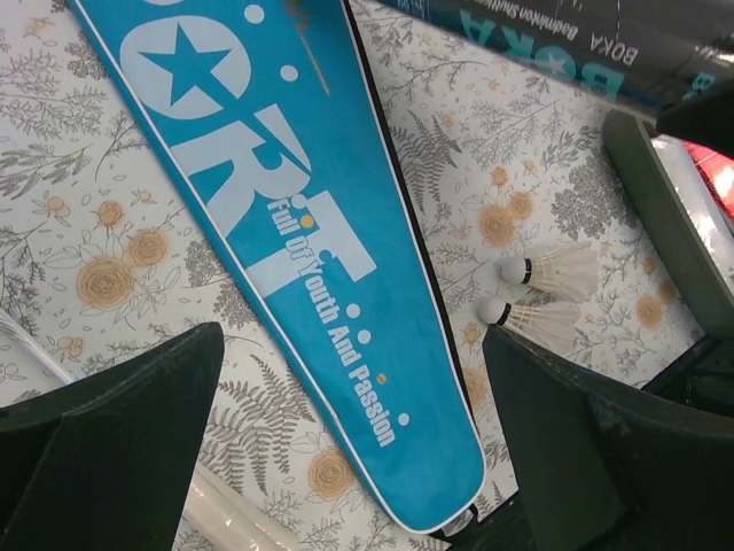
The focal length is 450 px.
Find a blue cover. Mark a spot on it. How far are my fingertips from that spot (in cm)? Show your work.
Where the fingertips would meet: at (353, 334), depth ≈ 14.9 cm
Blue cover: at (266, 132), depth ≈ 39.1 cm
Forward = object depth - fingertip depth = 39.1 - 14.9 = 24.2 cm
Right of the fingertips ≈ -7.8 cm
Down from the fingertips ≈ -14.6 cm
Straight-line distance = sqrt(forward^2 + right^2 + down^2) = sqrt(24.2^2 + (-7.8)^2 + (-14.6)^2) = 29.3 cm
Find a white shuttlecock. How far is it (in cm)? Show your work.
Location: (546, 324)
Opposite edges: (479, 312), (573, 331)
Size in the image = sqrt((573 - 479)^2 + (331 - 312)^2) = 96 px
True size ≈ 9.1 cm
Distance = focal length * true size / size in the image = 450 * 9.1 / 96 = 42.7 cm
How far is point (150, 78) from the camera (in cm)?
36.7
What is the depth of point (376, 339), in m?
0.388
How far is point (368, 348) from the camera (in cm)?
38.4
